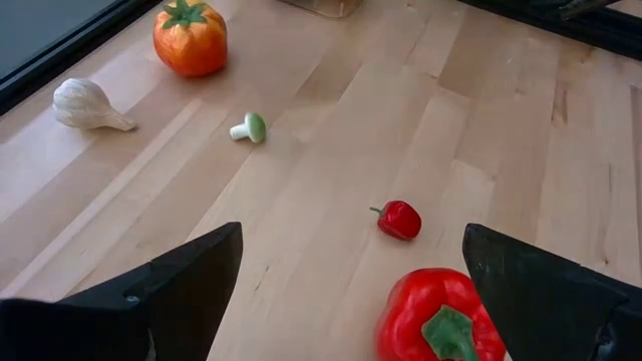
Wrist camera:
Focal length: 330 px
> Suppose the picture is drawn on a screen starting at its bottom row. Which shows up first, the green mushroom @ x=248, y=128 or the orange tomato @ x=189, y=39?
the green mushroom
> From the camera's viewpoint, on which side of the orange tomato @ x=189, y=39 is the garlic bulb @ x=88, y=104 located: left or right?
left
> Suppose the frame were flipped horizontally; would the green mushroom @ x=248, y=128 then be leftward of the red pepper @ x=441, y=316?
no
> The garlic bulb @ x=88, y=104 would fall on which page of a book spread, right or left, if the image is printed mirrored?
right
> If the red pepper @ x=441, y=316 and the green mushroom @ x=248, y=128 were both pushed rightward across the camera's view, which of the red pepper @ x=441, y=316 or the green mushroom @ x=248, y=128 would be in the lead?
the red pepper
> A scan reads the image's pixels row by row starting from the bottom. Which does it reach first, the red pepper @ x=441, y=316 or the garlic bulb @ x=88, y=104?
the red pepper
